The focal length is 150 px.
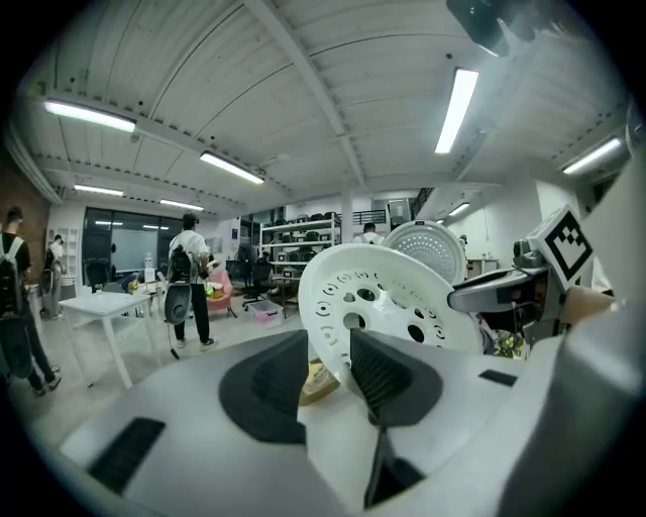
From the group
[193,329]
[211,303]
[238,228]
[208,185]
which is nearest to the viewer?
[193,329]

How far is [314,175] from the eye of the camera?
3.04m

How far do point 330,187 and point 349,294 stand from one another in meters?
3.66

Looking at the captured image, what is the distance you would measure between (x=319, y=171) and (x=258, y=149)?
1.25 meters

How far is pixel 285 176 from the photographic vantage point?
3.00 m

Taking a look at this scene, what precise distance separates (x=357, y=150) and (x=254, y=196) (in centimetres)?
304.2

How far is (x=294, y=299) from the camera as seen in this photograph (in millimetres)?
3138

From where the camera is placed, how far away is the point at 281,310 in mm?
2367

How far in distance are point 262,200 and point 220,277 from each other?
8.447ft

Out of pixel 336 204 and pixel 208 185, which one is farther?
pixel 336 204

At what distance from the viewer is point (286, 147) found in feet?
6.88

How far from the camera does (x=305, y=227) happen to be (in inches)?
136.76

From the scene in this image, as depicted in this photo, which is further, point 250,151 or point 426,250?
point 250,151

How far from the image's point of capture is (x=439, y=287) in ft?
0.54

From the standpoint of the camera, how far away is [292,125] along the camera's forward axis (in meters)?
1.65

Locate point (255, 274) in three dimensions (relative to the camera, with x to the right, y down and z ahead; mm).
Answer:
(-1600, 389, 3236)

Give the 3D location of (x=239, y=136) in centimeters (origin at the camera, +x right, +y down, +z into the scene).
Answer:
(-126.7, -174.9, 169.4)

